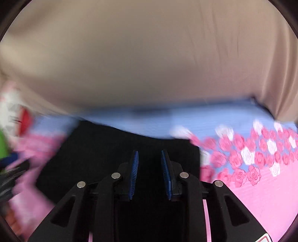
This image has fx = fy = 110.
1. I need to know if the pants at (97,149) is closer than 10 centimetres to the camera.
No
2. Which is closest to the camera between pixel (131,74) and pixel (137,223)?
Pixel (137,223)
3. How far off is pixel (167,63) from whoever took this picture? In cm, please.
About 12.8 centimetres
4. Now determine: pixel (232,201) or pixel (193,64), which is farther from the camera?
Pixel (193,64)
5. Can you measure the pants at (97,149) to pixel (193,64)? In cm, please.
About 19.8 centimetres
